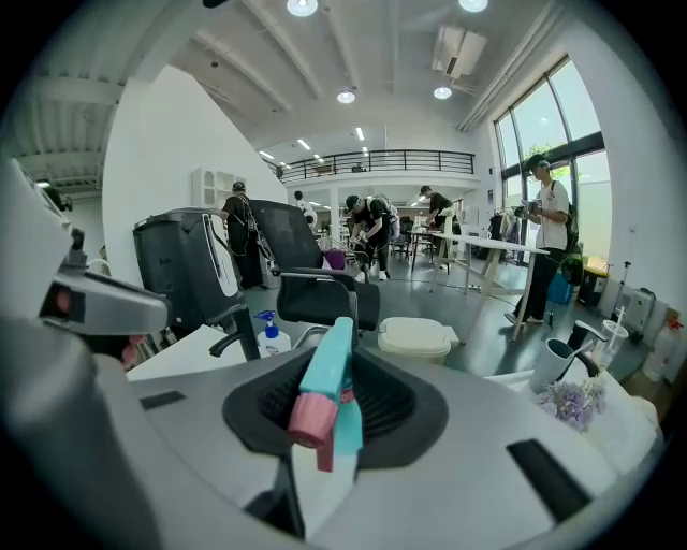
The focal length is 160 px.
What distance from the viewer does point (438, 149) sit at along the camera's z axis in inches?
165.06

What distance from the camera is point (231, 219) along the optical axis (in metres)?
1.827

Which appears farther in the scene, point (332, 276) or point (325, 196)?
point (325, 196)

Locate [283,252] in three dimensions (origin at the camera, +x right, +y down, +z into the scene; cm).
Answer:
(-27.5, -8.3, 73.2)

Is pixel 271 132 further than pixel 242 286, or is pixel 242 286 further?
pixel 271 132

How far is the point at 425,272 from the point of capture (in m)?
2.742

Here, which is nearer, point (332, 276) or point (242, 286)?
point (332, 276)

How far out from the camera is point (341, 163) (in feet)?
16.834

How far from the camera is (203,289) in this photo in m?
1.027

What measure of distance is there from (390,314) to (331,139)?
5924mm

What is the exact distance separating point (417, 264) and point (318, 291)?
2.864 meters

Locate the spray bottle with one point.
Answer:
[326, 387]

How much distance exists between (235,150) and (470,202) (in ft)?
22.652

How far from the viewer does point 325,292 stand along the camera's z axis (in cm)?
92.7

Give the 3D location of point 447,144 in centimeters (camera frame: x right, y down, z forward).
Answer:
(349.2, -421.7, 402.7)

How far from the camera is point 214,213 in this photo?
1.153 meters

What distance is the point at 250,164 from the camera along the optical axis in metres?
2.742

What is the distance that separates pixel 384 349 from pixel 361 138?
6.216 meters
